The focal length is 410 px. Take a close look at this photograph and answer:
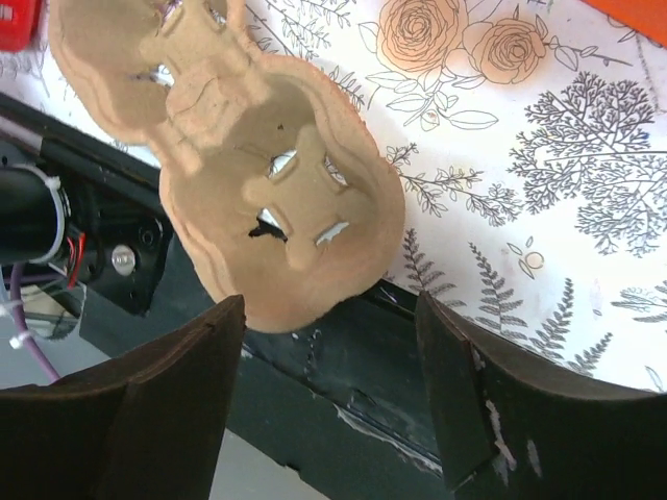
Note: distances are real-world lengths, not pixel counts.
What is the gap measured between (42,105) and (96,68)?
0.336 ft

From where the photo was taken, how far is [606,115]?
6.40 inches

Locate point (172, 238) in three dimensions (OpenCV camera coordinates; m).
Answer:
(-0.100, -0.010, 0.252)

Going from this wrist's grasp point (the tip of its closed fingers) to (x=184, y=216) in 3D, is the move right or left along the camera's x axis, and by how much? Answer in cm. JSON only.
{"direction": "left", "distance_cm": 6.9}

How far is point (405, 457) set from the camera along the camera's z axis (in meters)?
0.21

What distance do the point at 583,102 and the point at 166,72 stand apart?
0.710 feet

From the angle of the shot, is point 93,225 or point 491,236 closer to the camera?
point 491,236

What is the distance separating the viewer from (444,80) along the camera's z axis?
183 millimetres

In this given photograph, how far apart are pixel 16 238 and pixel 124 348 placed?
9.5 cm

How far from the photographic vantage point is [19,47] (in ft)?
0.85

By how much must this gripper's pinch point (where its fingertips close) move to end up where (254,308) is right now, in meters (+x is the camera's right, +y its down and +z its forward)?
(-0.035, 0.006, 0.038)

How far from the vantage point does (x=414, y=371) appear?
209 mm

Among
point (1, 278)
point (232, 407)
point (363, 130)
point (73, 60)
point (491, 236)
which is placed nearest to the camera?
point (363, 130)

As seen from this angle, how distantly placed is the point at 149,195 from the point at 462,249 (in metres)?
0.19

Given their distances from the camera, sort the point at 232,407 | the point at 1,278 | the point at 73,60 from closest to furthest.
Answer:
the point at 73,60 → the point at 232,407 → the point at 1,278

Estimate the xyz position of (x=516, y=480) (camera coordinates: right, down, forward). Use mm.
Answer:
(32, 39, 70)

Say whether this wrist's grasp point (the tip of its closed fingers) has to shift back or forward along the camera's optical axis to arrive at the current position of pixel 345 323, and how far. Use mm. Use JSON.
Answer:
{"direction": "forward", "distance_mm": 70}

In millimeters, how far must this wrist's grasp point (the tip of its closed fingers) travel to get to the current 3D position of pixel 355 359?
81

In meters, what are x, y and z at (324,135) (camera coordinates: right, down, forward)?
(-0.004, -0.047, 0.162)

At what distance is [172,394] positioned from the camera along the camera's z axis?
84mm

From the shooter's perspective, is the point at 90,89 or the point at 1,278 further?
the point at 1,278

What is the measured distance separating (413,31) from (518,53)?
47mm

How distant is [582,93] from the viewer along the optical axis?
165 mm

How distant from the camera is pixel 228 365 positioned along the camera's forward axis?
0.13 meters

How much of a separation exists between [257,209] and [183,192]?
40 mm

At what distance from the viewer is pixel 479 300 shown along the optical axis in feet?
0.62
